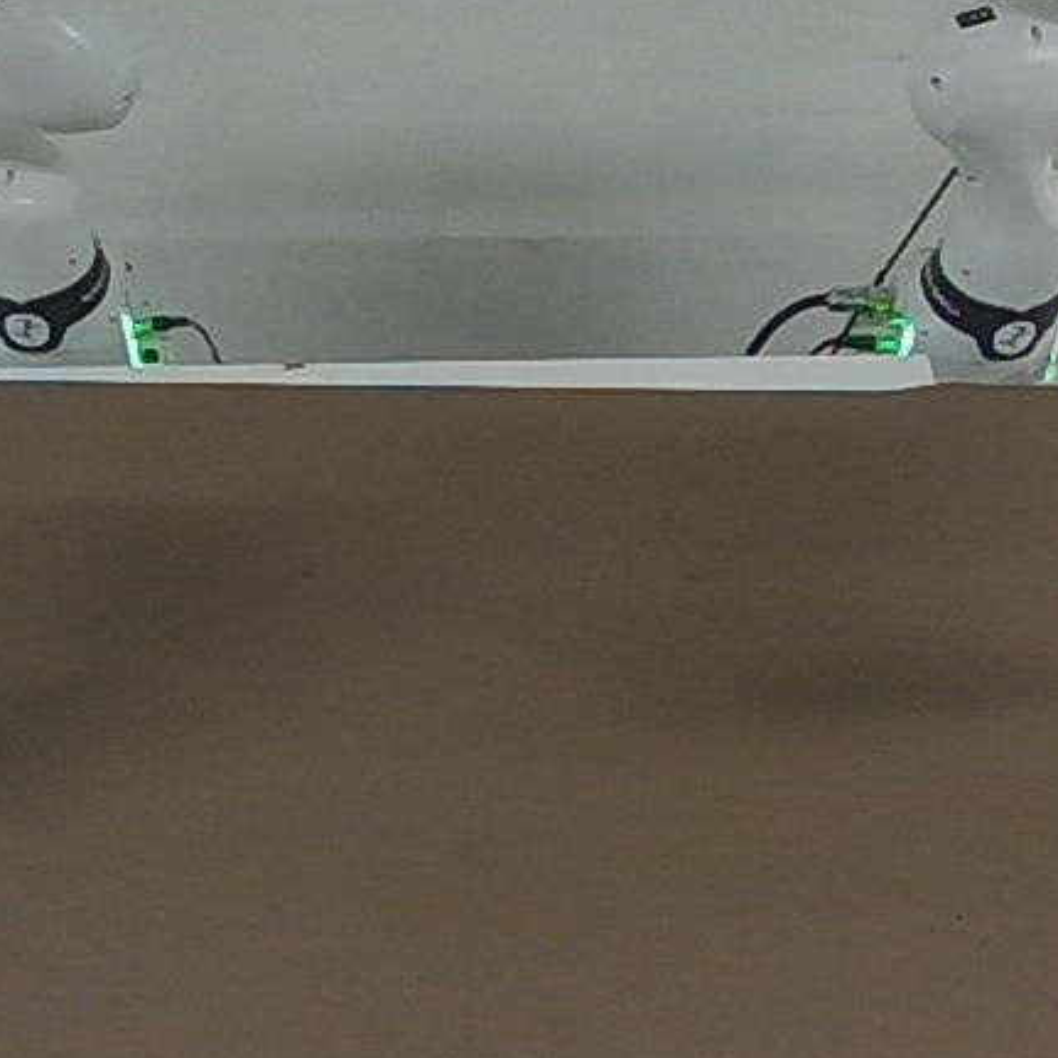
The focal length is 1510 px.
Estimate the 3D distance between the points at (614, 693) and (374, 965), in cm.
26.3
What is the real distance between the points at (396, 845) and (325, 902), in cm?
6.1
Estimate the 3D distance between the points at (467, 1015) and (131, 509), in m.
0.486
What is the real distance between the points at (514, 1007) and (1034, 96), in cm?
76.0
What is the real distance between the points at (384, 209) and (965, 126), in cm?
88.0
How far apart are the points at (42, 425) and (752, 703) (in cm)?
60.3
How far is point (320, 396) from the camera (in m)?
1.235
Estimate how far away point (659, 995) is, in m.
0.936
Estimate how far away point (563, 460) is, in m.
1.198
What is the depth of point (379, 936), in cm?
95.4
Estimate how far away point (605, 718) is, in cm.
105.2
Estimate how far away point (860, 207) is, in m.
1.874
